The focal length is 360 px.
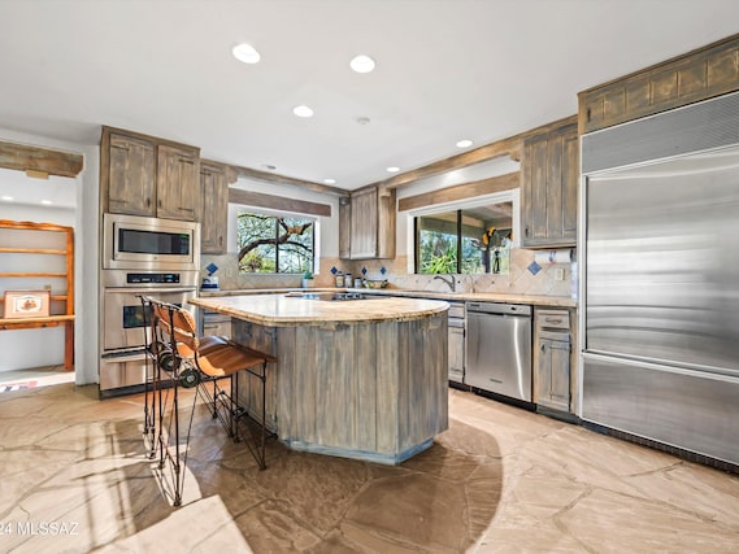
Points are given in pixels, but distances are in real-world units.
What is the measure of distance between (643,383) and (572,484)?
0.92 metres

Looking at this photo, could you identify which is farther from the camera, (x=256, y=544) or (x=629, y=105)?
(x=629, y=105)

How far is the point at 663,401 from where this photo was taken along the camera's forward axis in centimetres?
228

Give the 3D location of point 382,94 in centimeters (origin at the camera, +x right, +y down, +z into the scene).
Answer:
(10, -136, 270)

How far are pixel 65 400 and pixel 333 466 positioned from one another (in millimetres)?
2904

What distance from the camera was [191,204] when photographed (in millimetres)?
3883

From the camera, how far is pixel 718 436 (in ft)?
6.78

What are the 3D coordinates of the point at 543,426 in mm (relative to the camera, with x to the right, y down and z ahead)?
(1337, 1144, 2754)

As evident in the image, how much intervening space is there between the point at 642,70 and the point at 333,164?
305 cm

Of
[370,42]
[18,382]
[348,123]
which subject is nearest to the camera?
[370,42]

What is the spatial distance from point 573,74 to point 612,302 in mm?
1581

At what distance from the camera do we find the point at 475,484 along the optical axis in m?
1.95

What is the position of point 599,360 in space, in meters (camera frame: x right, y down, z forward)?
(1.65, 0.59, 2.56)

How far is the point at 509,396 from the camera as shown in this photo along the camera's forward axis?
3.20 m

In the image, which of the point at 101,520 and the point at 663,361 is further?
the point at 663,361

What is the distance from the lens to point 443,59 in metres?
2.25

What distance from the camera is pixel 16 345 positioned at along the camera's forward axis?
16.9 ft

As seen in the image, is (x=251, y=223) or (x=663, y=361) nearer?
(x=663, y=361)

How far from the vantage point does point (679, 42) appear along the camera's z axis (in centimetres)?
206

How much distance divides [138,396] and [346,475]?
261 cm

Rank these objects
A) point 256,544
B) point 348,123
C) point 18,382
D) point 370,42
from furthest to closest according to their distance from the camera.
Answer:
point 18,382, point 348,123, point 370,42, point 256,544

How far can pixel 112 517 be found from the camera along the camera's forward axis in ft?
5.65

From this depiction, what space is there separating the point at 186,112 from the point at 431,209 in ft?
9.85
